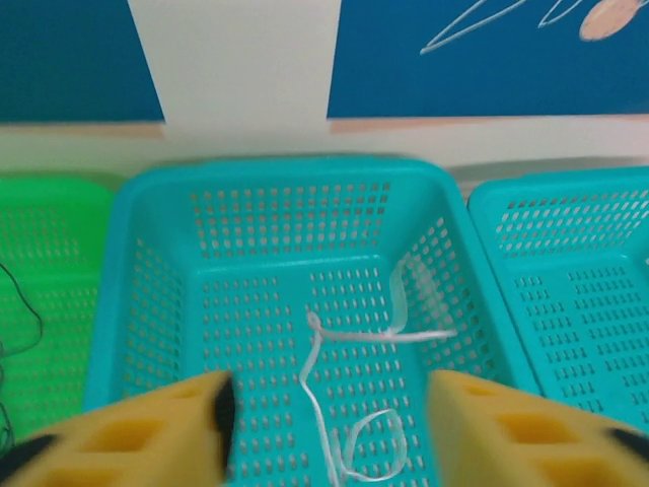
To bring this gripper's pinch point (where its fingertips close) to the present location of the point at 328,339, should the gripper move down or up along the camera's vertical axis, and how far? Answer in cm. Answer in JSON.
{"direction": "down", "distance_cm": 4.9}

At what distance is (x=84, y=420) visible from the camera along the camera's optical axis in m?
0.069

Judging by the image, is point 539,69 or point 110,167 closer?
point 539,69

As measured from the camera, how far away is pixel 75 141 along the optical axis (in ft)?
0.994

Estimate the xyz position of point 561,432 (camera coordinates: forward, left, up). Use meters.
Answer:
(0.066, -0.040, -0.032)

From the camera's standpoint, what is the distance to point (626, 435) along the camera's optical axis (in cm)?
6.2

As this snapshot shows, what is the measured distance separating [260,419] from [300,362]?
0.054m

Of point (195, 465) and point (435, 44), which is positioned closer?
point (195, 465)

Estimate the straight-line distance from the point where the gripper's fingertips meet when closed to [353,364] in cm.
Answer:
25.6

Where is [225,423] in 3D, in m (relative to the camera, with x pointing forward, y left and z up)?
(0.087, 0.022, -0.040)

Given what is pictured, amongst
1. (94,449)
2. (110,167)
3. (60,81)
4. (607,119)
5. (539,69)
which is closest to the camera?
(94,449)

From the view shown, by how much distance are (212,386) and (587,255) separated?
45.1cm

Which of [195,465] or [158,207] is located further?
[158,207]

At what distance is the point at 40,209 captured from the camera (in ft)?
0.994

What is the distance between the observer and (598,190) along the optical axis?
34.6cm

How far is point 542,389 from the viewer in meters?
0.245

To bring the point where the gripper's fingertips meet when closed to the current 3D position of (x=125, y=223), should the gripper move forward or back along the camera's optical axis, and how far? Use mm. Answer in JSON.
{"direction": "forward", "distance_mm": 177}

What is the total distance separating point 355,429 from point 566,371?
0.200m

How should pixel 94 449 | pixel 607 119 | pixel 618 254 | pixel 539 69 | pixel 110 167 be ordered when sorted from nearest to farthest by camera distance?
pixel 94 449
pixel 539 69
pixel 110 167
pixel 607 119
pixel 618 254

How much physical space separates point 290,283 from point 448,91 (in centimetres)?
21.1

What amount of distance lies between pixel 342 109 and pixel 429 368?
221mm

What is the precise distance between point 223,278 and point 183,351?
0.074 meters

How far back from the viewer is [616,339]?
0.376 meters

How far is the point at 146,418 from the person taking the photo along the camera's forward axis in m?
0.072

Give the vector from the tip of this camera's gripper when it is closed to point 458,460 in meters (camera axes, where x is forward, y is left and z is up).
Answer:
(-0.020, -0.023, -0.006)

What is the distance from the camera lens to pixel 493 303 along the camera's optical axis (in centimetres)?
27.1

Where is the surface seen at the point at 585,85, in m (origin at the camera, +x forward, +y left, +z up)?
(0.321, -0.212, 0.128)
